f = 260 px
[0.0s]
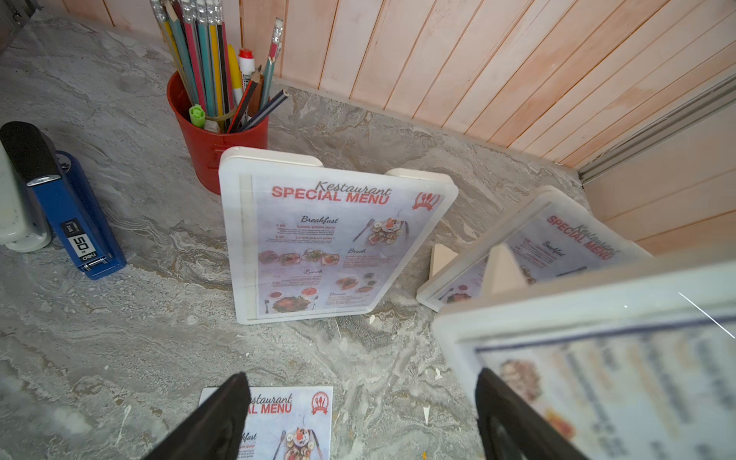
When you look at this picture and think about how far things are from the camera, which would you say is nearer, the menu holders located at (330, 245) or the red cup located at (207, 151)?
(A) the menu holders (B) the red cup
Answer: (A)
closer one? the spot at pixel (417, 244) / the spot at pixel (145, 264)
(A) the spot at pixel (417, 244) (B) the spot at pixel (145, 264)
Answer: (A)
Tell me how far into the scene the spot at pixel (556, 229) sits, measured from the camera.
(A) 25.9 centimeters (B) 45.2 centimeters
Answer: (A)
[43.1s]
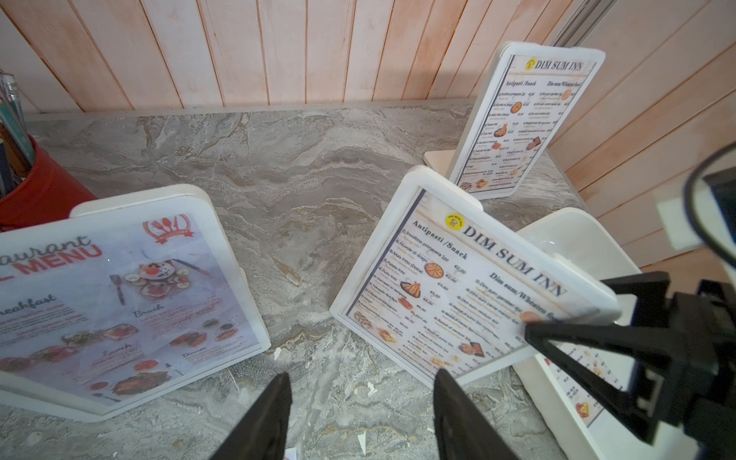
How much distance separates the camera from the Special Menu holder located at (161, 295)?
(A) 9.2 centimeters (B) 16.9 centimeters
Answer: (B)
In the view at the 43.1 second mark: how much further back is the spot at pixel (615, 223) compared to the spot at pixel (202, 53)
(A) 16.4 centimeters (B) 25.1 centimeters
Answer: (A)
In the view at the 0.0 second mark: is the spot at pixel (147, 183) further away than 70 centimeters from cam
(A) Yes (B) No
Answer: (B)
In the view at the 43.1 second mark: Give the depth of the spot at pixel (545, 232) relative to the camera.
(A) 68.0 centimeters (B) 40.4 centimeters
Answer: (B)
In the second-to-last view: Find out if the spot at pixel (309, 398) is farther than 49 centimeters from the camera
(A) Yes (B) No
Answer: (B)
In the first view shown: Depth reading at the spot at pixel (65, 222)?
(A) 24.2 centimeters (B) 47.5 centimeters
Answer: (A)
